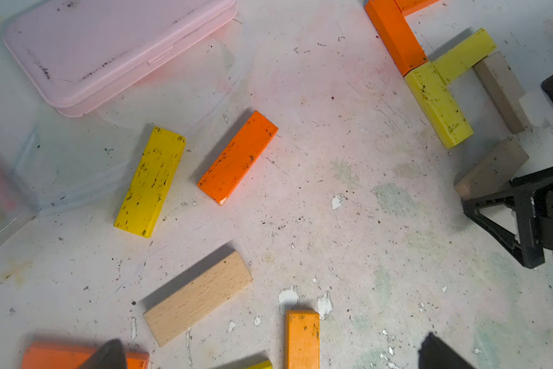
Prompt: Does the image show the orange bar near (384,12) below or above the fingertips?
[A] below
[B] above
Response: [B] above

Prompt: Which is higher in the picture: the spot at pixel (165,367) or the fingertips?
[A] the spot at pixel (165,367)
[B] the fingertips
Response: [B] the fingertips

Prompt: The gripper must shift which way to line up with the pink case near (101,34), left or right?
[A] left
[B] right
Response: [A] left

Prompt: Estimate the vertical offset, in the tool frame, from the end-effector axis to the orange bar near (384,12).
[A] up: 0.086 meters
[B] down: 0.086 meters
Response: [A] up: 0.086 meters

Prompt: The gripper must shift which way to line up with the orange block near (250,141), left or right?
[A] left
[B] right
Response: [A] left

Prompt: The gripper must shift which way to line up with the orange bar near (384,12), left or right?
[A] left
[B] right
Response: [B] right

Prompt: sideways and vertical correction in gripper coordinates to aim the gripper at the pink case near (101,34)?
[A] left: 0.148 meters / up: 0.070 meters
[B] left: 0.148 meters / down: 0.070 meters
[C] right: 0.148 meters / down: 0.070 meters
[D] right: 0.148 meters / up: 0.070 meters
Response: [A] left: 0.148 meters / up: 0.070 meters

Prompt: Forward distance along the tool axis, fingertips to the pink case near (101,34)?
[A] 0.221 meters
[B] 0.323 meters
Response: [A] 0.221 meters

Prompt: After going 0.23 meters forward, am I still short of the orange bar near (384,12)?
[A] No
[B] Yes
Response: [B] Yes

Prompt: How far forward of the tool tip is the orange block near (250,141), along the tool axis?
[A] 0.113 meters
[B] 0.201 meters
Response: [B] 0.201 meters

